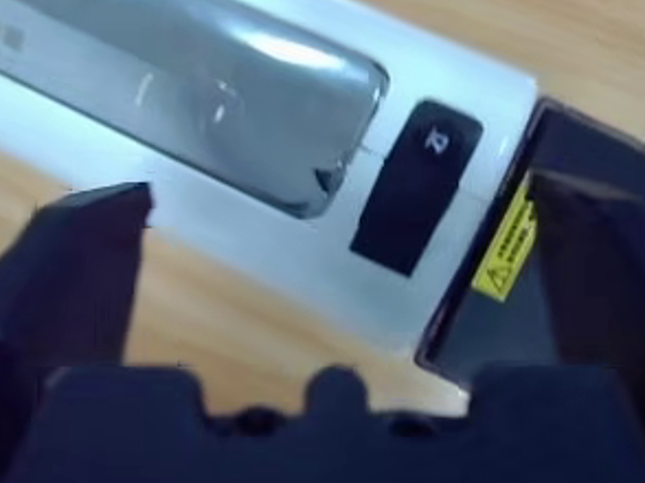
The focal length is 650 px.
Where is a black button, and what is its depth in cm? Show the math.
Position in the image: (413, 192)
Edges: (378, 263), (454, 110)
Span in pixels = √((454 − 378)² + (263 − 110)²) = 171 px
Real span ≈ 4.7 cm
Distance = focal length × real span ÷ span in pixels = 650 × 4.7 ÷ 171 = 17.9 cm
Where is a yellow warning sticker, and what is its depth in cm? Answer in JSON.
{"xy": [516, 236], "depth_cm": 22.5}
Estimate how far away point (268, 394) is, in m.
0.398
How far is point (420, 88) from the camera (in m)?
0.183
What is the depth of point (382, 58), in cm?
18.8
